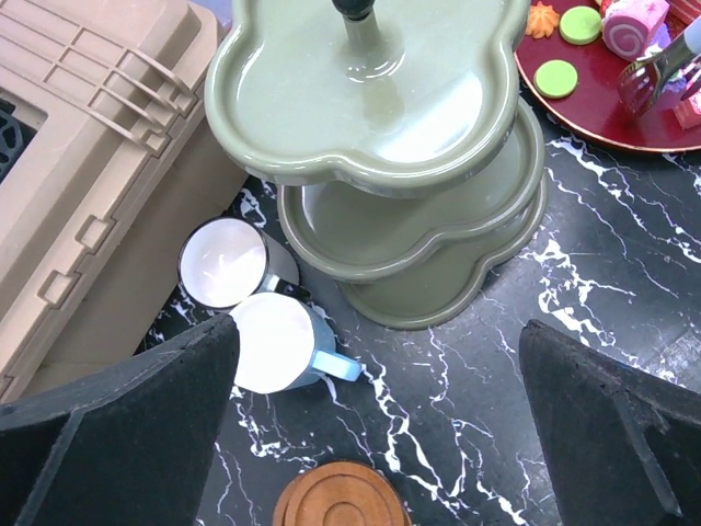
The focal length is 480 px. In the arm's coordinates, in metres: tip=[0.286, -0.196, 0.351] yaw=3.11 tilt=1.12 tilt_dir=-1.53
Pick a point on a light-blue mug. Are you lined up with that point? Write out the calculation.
Light-blue mug: at (274, 342)
Where the gripper would land if lowered vertically: (427, 363)
Error right in the image ~ -0.119 m
Error up in the image ~ 0.012 m
Image right, in the arm's axes = (cos(yaw), sin(yaw)) = (cos(3.11), sin(3.11)) = (-1.000, 0.032)
Image up, in the arm's axes = (-sin(yaw), cos(yaw)) = (-0.032, -1.000)
Move = error right * image right + error up * image up = -0.119 * (-1.000, 0.032) + 0.012 * (-0.032, -1.000) = (0.119, -0.016) m
New position = tip + move = (0.286, -0.196) + (0.119, -0.016) = (0.405, -0.212) m
Distance to move = sqrt(0.119**2 + (-0.016)**2) = 0.120 m
Lined up (within 0.02 m)? 0.120 >= 0.02, so no
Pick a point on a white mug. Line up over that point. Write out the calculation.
White mug: at (219, 263)
Where the gripper would land if lowered vertically: (427, 363)
Error right in the image ~ -0.183 m
Error up in the image ~ 0.084 m
Image right, in the arm's axes = (cos(yaw), sin(yaw)) = (cos(3.11), sin(3.11)) = (-1.000, 0.032)
Image up, in the arm's axes = (-sin(yaw), cos(yaw)) = (-0.032, -1.000)
Move = error right * image right + error up * image up = -0.183 * (-1.000, 0.032) + 0.084 * (-0.032, -1.000) = (0.180, -0.090) m
New position = tip + move = (0.286, -0.196) + (0.180, -0.090) = (0.466, -0.286) m
Distance to move = sqrt(0.180**2 + (-0.090)**2) = 0.201 m
Already lined up (within 0.02 m)? 0.201 >= 0.02, so no
